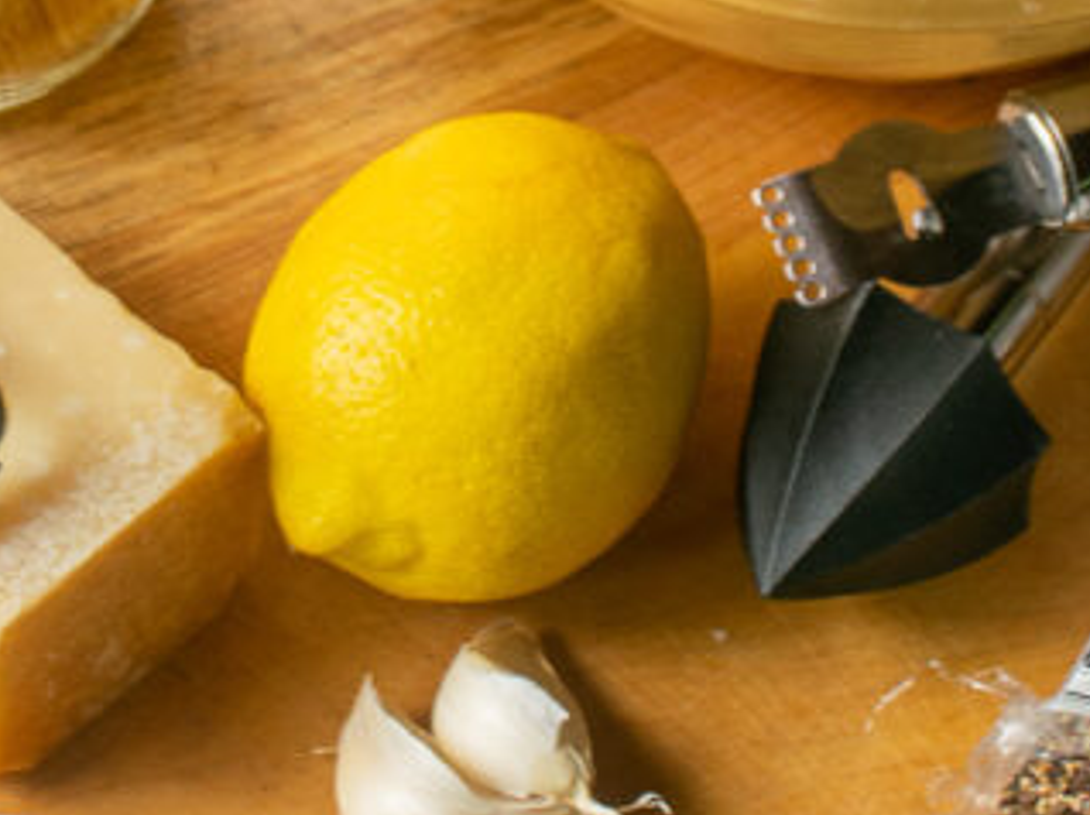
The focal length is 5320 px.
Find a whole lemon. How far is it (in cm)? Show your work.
Location: (481, 354)
Opposite edges: (344, 570), (618, 138)
Size in the image = √((618 − 344)² + (570 − 138)²) = 512 px
Actual size ≈ 7.6 cm
Distance from the camera = focal length × actual size ÷ size in the image = 5320 × 7.6 ÷ 512 = 79.0 cm
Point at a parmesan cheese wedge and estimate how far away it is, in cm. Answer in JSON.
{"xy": [73, 433], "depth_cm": 78.9}
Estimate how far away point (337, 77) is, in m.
0.874
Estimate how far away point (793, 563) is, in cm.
79.8
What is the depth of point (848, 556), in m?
0.798
